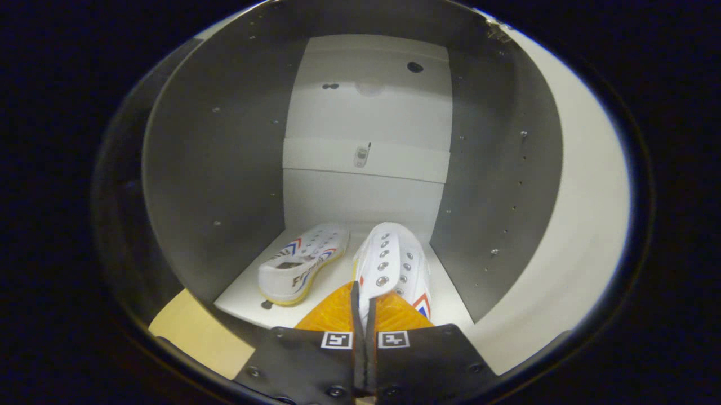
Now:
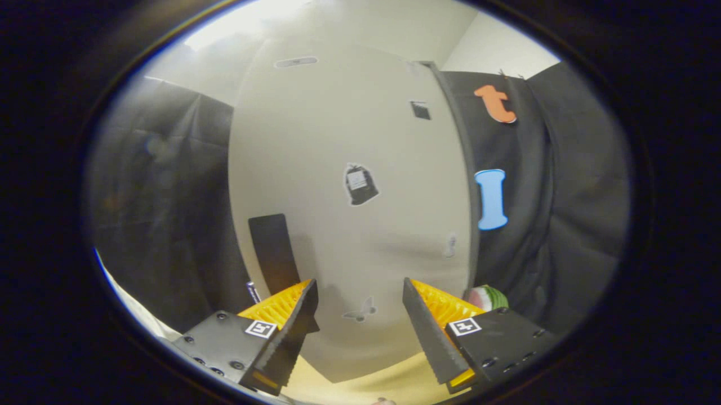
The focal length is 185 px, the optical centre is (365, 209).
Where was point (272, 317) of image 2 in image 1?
moved
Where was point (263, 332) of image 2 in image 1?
moved
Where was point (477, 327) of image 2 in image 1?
on the gripper
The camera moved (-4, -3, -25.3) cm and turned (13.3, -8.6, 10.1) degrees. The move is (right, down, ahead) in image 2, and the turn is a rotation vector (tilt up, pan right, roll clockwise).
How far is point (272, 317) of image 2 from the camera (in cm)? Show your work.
Match in image 1: it moved, so can't triangulate
Depth ≈ 7.9 cm
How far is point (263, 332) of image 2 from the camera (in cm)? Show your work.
Match in image 1: it moved, so can't triangulate
Depth ≈ 5.8 cm
